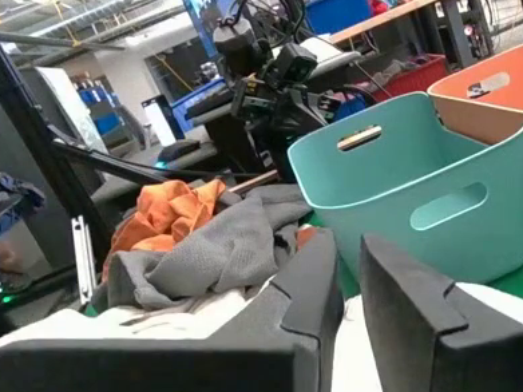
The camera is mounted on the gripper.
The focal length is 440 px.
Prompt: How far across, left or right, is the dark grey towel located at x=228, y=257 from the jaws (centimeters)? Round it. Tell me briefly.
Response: Looks like 9 centimeters left.

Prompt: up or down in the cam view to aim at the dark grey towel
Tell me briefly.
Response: Should be down.

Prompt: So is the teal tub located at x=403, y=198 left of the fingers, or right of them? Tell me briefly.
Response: Right, judging by the image.

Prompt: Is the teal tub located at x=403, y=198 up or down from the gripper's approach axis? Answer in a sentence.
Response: The gripper should go down.

